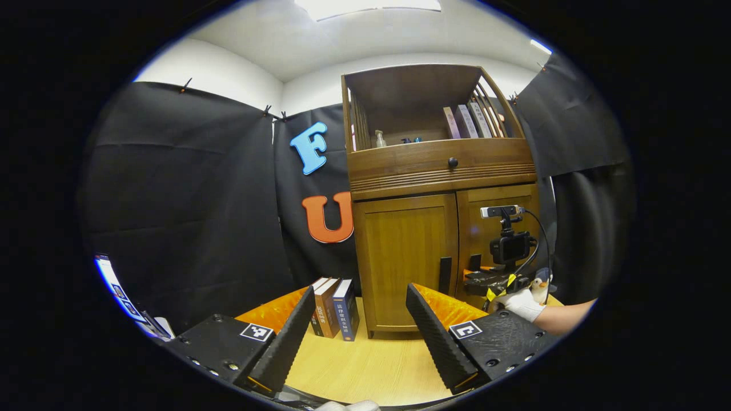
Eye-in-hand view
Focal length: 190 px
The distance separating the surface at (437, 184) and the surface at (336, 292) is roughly 0.46 m.
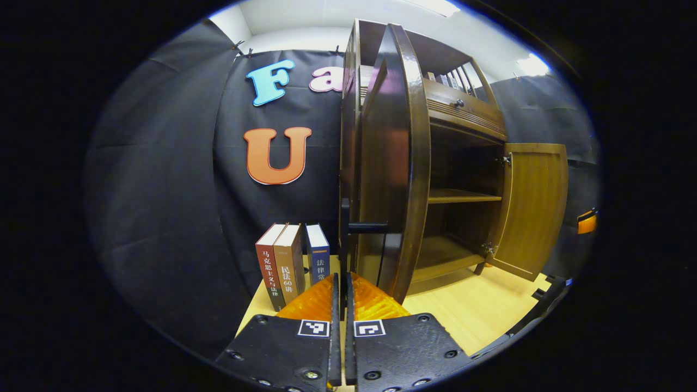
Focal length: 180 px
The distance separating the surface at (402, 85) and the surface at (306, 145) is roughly 0.66 m.
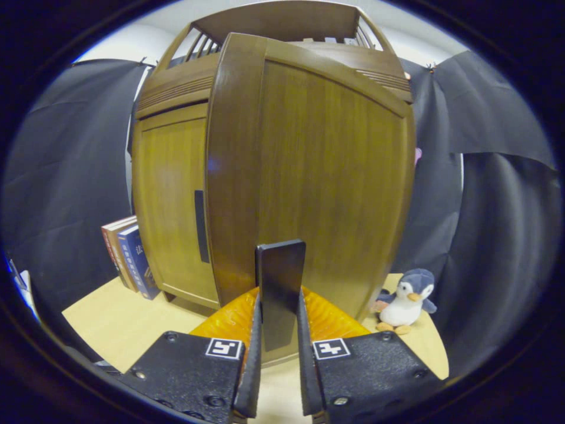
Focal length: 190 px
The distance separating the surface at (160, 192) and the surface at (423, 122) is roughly 1.10 m.
